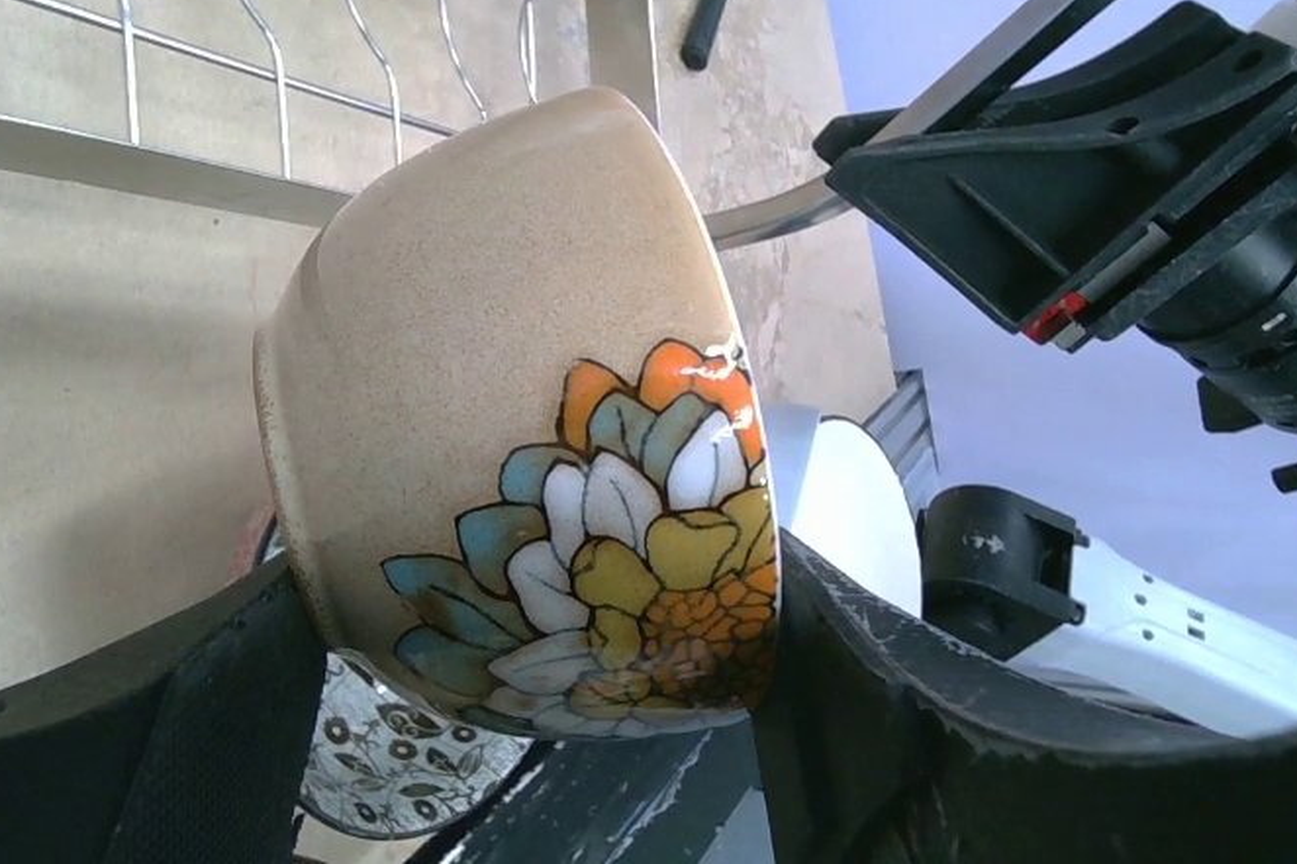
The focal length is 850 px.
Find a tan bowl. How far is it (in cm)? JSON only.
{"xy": [522, 414], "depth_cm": 10.2}
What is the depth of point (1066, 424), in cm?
69.2
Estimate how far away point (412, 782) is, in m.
0.24
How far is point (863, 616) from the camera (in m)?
0.10
